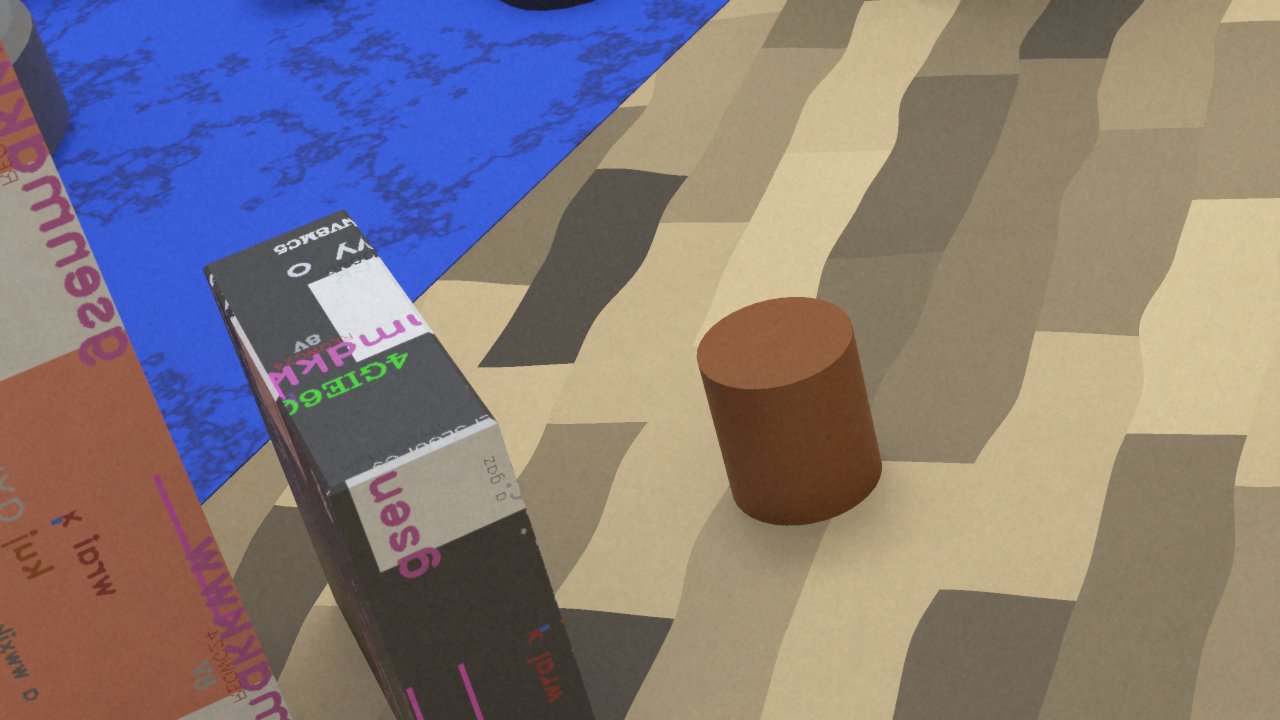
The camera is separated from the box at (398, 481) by 30.9 cm.
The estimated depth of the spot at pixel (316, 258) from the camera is 36.0 cm.
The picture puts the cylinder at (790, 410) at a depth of 38.1 cm.
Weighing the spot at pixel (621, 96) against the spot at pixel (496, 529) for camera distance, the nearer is the spot at pixel (496, 529).
